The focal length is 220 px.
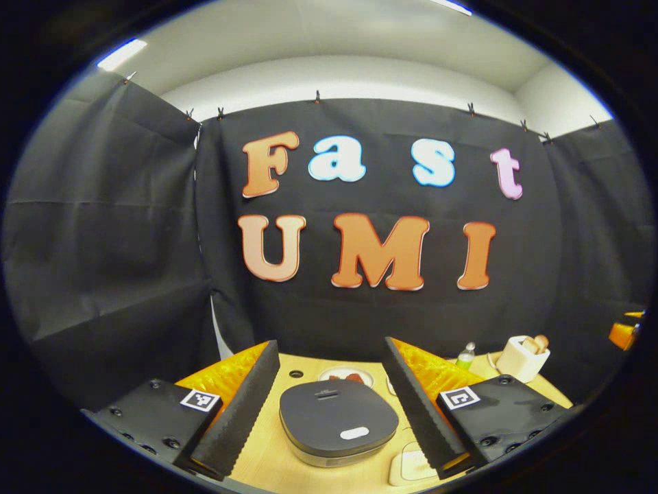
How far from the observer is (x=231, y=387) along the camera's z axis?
7.9 centimetres

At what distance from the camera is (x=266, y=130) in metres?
0.881

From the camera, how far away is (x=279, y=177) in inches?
35.00

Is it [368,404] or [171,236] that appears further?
[171,236]

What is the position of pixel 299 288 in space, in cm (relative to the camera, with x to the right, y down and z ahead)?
(-12.6, 20.0, 90.6)

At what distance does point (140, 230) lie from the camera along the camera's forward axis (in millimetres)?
593

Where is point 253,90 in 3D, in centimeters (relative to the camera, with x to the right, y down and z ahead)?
(-41.4, -99.2, 86.9)

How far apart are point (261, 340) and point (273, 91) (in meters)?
1.529

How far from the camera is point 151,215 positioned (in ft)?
2.140

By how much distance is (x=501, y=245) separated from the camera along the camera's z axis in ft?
2.398

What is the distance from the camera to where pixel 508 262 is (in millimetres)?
725

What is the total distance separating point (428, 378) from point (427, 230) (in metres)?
0.788

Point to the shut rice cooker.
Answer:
(338, 420)

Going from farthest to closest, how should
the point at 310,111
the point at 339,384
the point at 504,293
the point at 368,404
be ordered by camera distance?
the point at 310,111 → the point at 504,293 → the point at 339,384 → the point at 368,404

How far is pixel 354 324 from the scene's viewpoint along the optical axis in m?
0.865

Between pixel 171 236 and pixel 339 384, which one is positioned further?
pixel 171 236

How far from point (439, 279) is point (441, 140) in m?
0.677

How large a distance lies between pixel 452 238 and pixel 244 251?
2.940 ft
